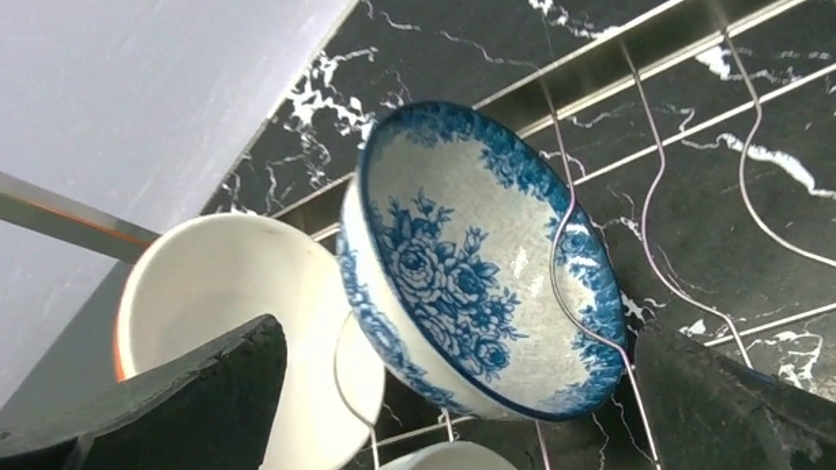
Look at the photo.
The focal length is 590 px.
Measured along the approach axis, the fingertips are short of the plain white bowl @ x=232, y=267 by 0.081 m.
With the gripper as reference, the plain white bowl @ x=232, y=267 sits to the left.
